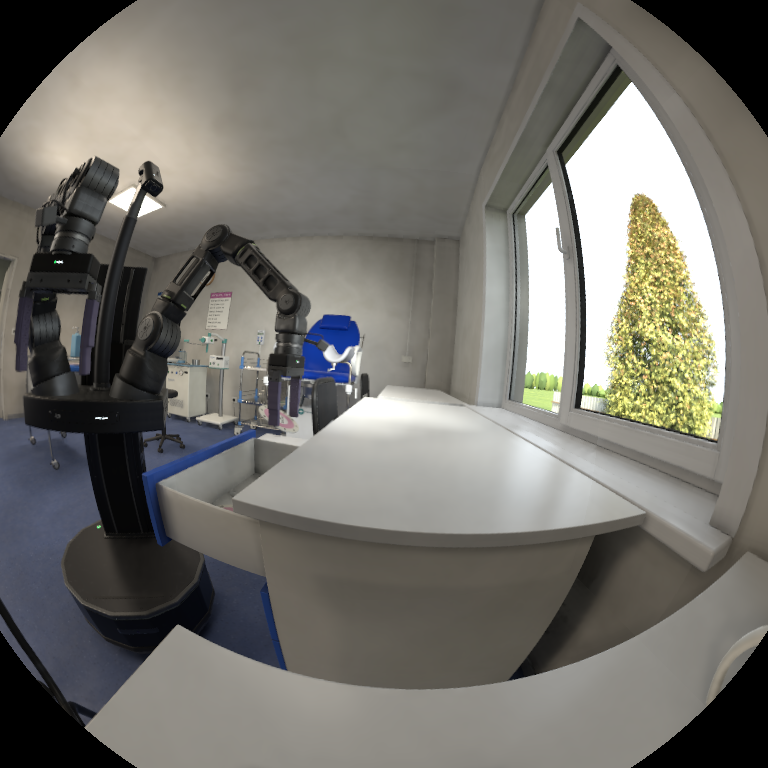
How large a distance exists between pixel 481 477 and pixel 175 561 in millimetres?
981

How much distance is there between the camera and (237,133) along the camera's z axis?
128.3 centimetres

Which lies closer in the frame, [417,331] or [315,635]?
[315,635]

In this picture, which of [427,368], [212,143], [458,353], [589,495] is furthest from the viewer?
[427,368]

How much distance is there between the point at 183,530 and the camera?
352mm

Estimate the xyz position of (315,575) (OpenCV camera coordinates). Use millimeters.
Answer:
(-98, 273, 319)

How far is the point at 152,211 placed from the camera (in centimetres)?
203.8

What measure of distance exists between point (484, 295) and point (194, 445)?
2.971 m

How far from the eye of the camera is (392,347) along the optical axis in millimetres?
3365

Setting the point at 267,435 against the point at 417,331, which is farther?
the point at 417,331

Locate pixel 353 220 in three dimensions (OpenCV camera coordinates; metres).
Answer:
(-0.367, -1.967, 2.897)

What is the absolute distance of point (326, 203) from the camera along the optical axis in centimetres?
251.4

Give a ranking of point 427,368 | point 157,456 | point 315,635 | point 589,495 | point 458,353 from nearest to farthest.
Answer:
1. point 315,635
2. point 589,495
3. point 157,456
4. point 458,353
5. point 427,368

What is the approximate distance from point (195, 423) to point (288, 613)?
3.648m

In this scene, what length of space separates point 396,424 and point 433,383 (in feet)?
7.700

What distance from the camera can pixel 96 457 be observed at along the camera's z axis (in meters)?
0.532

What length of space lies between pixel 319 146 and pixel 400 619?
2.662 m

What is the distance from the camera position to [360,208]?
2.611 m

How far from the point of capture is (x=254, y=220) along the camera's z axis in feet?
9.211

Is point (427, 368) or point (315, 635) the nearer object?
point (315, 635)

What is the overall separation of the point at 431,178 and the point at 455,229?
99.8cm

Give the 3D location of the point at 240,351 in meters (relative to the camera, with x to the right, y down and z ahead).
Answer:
(-2.015, -0.456, 3.489)

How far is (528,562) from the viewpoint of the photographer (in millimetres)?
300
